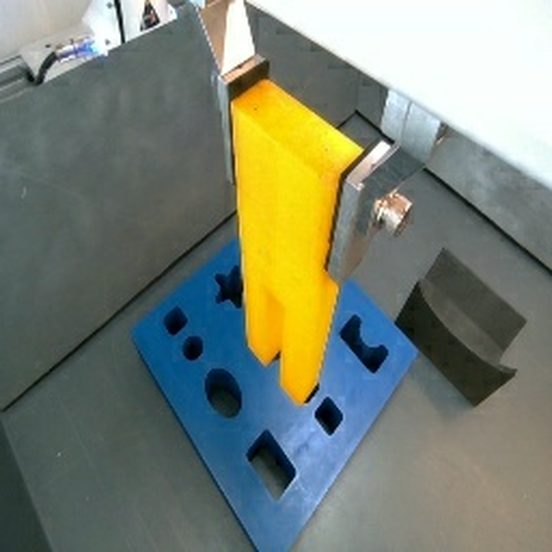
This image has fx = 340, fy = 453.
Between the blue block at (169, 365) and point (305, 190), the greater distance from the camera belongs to the blue block at (169, 365).
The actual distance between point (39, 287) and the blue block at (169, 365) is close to 6 in.
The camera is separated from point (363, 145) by 24 in.
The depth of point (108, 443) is 14 in.
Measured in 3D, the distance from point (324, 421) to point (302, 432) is 2 in.
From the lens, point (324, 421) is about 15 in away.
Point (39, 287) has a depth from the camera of 14 in.
